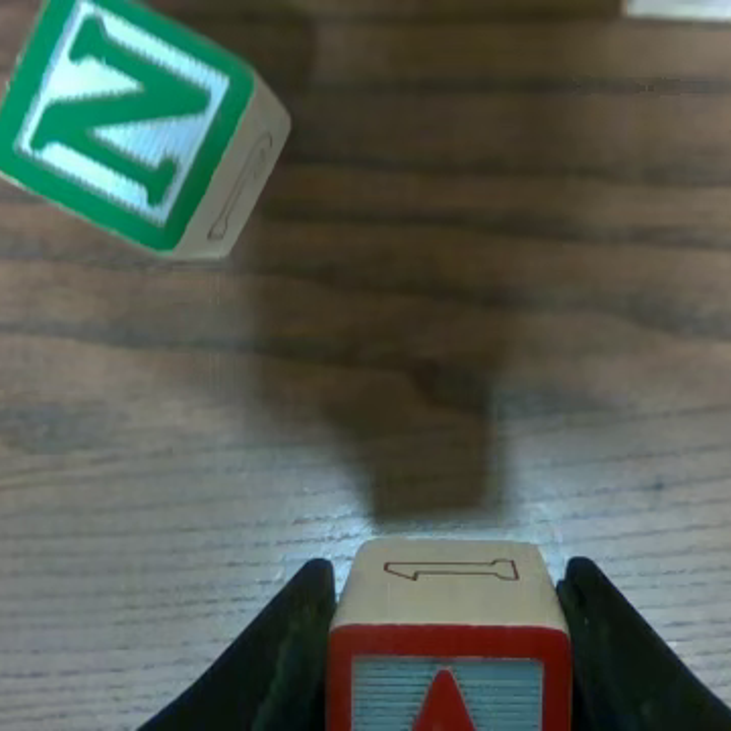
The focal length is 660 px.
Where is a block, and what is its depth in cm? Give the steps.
Location: (447, 632)
Edge pixels: (329, 634), (567, 634)
Apparent size = 567 - 329 = 238 px
Physical size ≈ 2.7 cm
Distance from the camera = focal length × physical size / apparent size = 660 × 2.7 / 238 = 7.5 cm
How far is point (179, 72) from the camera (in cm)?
9.0
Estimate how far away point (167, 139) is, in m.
0.091
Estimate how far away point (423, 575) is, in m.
0.089
